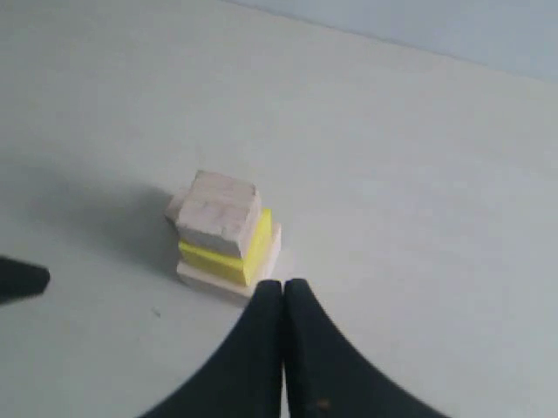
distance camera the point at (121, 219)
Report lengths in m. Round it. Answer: About 0.53 metres from the camera.
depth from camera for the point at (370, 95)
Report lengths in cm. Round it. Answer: Roughly 60 centimetres from the viewpoint.
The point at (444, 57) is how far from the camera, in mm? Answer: It's about 630 millimetres away.
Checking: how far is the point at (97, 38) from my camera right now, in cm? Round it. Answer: Its depth is about 66 centimetres.
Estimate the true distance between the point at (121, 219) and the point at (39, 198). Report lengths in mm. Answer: It comes to 111 millimetres.
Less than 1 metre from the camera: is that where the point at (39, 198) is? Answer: Yes.
